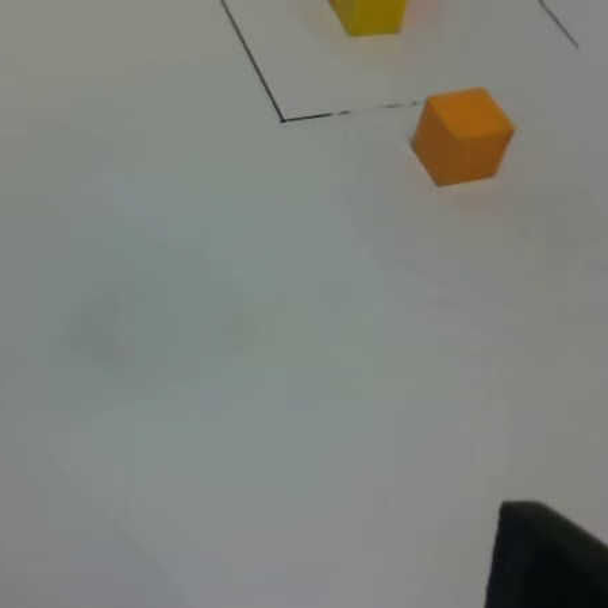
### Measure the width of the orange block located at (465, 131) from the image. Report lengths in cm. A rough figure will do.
6

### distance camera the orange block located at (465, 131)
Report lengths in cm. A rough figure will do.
48

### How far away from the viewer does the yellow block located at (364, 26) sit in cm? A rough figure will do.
60

